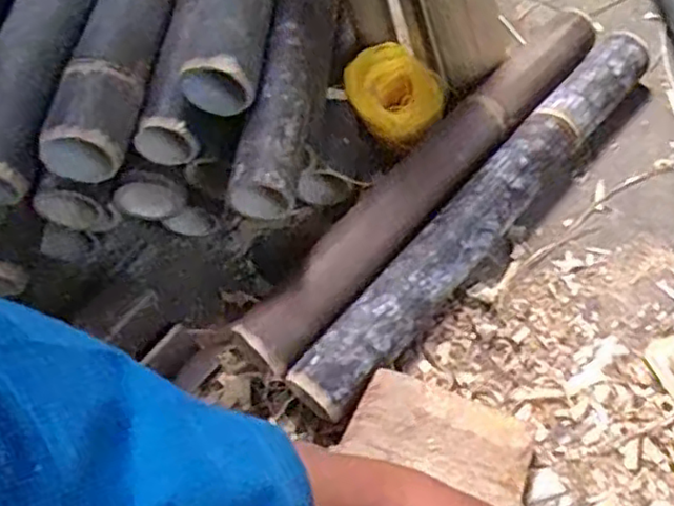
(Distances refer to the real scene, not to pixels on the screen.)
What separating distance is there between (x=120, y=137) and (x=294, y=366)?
268 mm

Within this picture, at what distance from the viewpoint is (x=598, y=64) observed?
828 millimetres

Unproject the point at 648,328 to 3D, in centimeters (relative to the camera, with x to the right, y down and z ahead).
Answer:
(32.4, 8.0, 71.1)

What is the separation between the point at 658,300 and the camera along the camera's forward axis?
72.4 centimetres

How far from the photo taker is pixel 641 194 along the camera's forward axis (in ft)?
2.625

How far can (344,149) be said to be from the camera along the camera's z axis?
82.5 centimetres

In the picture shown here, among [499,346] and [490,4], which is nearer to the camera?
[499,346]

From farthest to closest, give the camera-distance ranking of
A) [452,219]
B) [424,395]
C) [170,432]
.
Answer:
[452,219]
[424,395]
[170,432]

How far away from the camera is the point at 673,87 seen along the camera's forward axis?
2.849 feet

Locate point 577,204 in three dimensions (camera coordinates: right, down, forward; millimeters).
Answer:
(281, -56, 807)

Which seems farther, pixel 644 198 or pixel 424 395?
pixel 644 198

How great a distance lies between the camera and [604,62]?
2.712 ft

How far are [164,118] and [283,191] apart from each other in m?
0.135

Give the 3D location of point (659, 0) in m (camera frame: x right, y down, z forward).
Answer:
(0.456, -0.359, 0.950)

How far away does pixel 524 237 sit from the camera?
0.792 metres

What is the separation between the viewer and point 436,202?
0.794 meters

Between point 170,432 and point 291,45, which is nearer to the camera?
point 170,432

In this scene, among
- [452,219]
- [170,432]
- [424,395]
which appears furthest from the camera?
[452,219]

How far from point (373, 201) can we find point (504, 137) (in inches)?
7.40

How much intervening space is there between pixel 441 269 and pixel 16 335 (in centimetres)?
53.9

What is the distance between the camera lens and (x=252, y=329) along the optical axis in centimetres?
71.9

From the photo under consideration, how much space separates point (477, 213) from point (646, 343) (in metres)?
0.221

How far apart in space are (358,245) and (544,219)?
0.730ft
